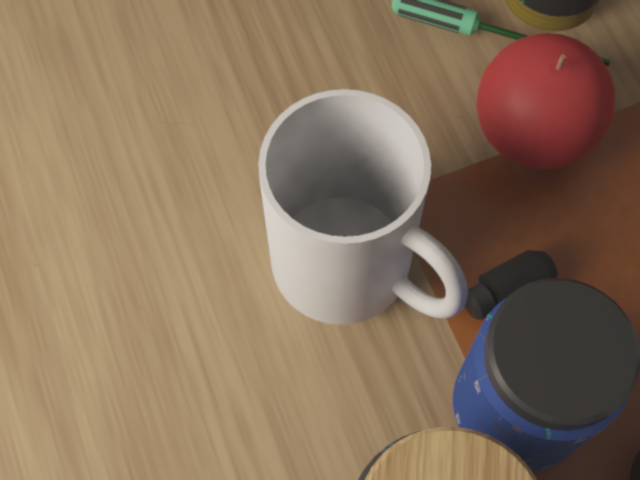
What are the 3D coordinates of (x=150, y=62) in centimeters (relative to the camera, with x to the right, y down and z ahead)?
(-10.1, -10.6, 58.3)

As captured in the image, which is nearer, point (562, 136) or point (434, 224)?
point (562, 136)

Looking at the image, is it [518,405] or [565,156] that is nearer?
[518,405]

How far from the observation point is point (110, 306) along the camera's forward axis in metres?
0.523

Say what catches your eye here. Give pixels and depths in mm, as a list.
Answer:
- screwdriver [451, 18]: 578 mm
- mug [348, 192]: 536 mm

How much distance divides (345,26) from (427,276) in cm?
16.8

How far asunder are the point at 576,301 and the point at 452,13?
0.232 metres

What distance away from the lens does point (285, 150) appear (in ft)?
1.520

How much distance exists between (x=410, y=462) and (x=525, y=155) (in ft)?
0.662

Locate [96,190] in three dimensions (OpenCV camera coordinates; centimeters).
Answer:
(-12.6, -2.8, 55.0)

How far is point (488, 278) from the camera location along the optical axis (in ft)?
1.654

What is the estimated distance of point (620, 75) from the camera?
57.8 cm

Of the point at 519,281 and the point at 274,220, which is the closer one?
the point at 274,220

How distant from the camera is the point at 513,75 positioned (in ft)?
1.657

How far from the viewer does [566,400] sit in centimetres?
39.6

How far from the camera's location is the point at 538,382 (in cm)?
39.9

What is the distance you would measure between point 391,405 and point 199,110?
0.672ft

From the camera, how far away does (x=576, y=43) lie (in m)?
0.513
